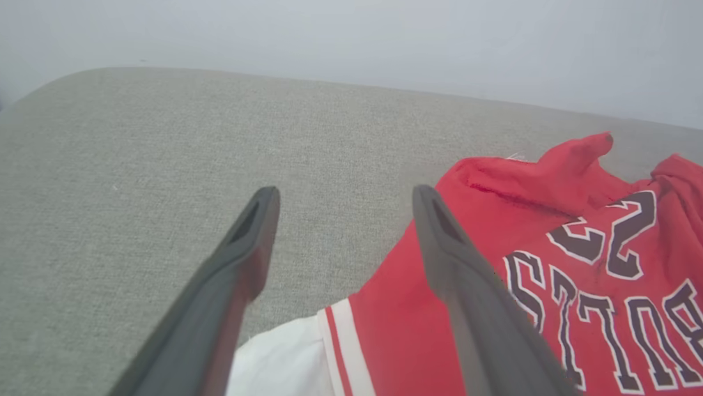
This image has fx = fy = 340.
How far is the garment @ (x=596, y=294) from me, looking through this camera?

9.0 in

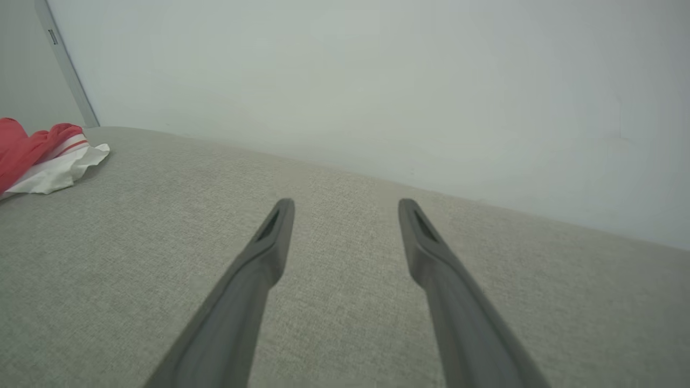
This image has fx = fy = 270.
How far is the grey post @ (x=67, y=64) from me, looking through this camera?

27.8 in

